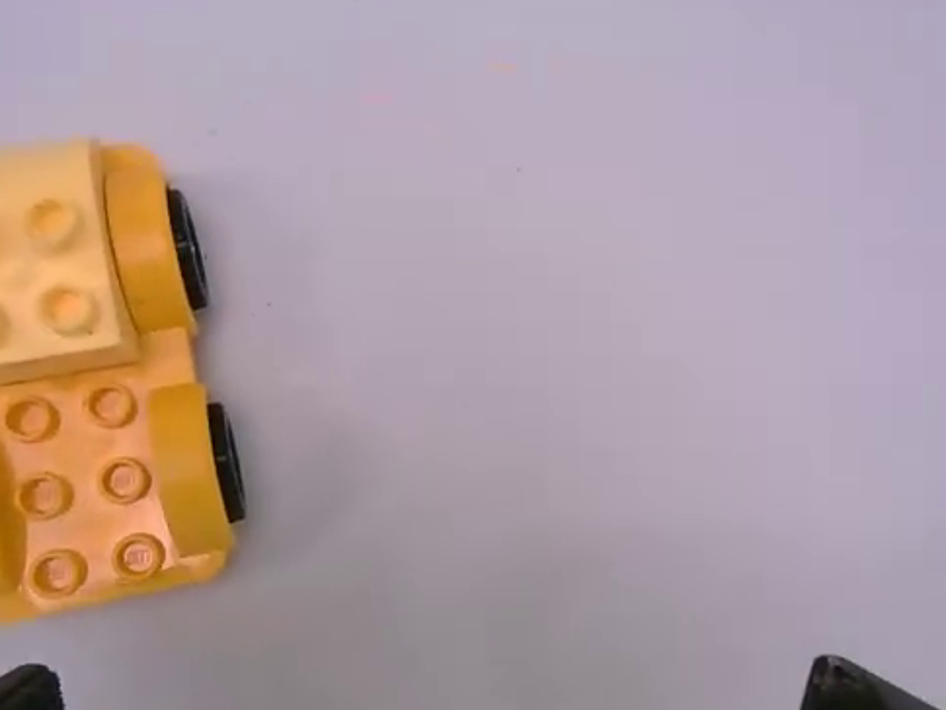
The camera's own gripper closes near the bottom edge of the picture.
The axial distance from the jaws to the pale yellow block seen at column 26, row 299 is 6 cm.
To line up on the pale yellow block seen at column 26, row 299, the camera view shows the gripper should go up.
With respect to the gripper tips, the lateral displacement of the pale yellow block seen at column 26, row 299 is 7 cm left.
